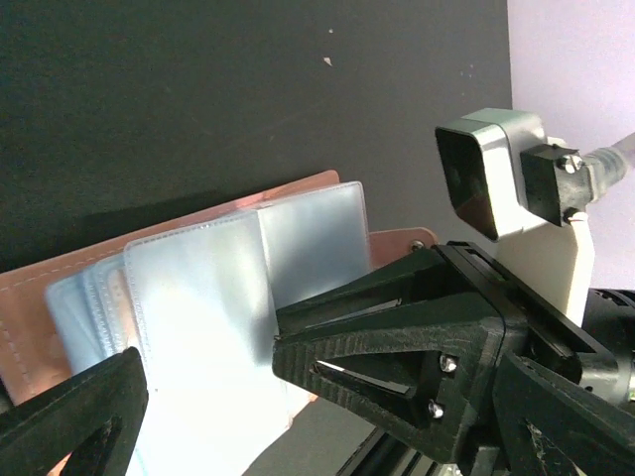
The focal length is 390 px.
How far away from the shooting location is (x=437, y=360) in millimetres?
140

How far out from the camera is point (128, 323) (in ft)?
0.366

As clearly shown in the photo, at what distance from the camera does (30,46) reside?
3.99 inches

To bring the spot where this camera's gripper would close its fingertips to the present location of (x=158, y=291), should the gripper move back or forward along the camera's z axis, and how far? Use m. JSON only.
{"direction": "forward", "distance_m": 0.022}

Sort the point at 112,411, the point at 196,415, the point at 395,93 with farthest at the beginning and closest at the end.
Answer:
the point at 395,93 > the point at 196,415 > the point at 112,411

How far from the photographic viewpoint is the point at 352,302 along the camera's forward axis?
0.165 meters

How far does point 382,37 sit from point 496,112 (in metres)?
0.150

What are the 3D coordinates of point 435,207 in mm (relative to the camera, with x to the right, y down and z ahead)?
(100, -28, 334)

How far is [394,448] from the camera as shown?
0.906ft

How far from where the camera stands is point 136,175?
12.4 cm

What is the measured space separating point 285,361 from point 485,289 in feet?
0.261

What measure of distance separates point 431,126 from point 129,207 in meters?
0.269

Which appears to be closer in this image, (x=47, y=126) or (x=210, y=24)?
(x=47, y=126)

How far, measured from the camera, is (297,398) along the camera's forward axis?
17.1cm

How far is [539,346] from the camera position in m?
0.126

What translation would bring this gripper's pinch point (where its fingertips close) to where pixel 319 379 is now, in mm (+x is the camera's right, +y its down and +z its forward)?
(0, 19, 51)

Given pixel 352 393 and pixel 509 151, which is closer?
pixel 509 151

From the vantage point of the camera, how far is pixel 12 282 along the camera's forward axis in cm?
9.7

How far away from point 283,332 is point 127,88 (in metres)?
0.107

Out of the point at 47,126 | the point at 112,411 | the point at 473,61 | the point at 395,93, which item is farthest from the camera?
the point at 473,61

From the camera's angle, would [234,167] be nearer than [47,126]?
No

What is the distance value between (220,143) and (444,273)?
0.351 ft

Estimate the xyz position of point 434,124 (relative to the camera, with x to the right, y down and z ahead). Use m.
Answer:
(0.098, -0.099, 0.332)

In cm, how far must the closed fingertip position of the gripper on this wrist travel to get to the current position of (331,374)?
5.7

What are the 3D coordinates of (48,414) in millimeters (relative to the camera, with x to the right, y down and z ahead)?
(-44, 28, 63)

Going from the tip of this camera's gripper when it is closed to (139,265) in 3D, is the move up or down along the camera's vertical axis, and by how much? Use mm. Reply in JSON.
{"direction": "up", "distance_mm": 26}

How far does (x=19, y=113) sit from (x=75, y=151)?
0.015 m
